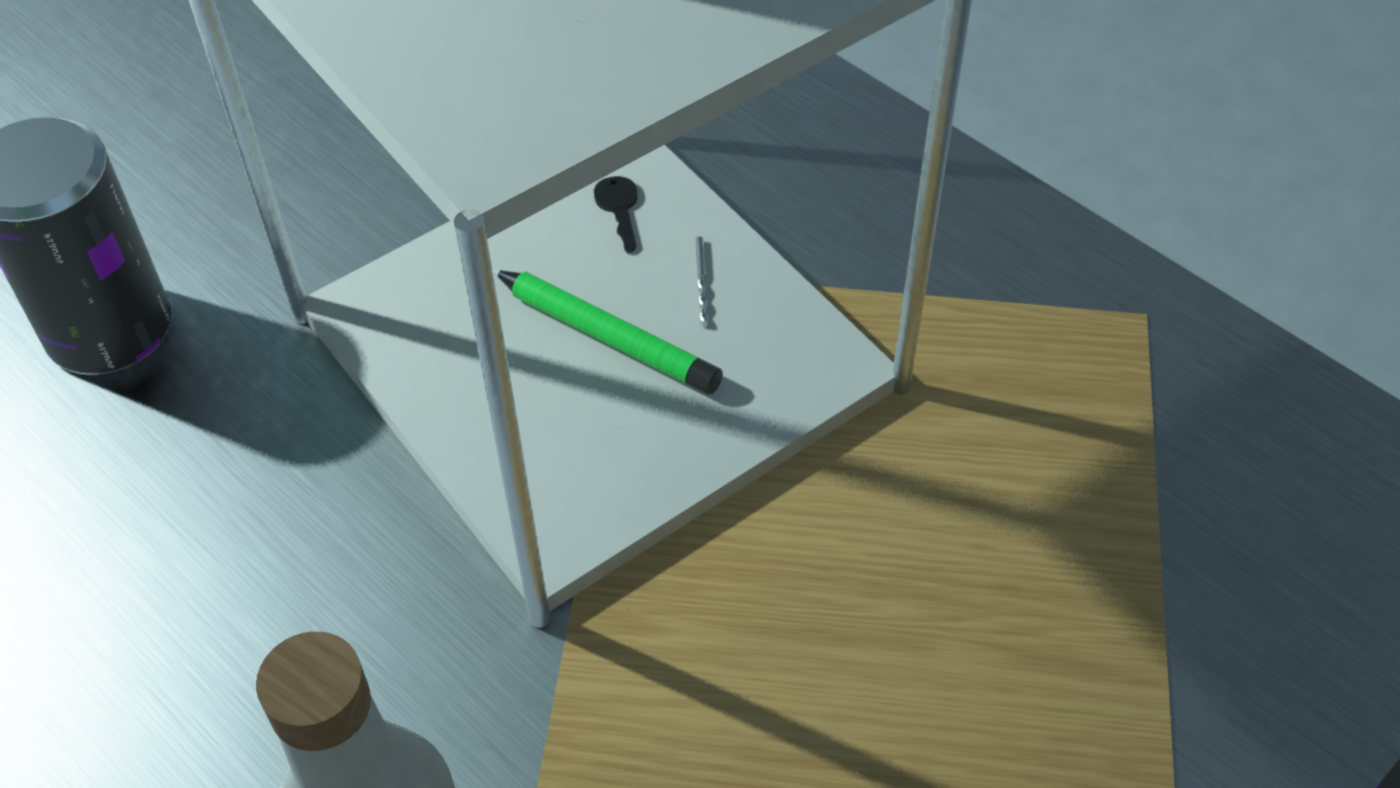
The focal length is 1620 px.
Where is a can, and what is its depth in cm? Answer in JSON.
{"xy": [76, 249], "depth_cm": 75.3}
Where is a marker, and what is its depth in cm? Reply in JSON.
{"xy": [613, 330], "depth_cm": 80.4}
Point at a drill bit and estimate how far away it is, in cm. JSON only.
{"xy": [701, 277], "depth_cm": 83.7}
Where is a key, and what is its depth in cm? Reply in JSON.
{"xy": [618, 205], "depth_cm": 86.9}
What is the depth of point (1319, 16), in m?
2.30
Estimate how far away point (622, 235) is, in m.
0.86
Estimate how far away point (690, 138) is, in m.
0.92
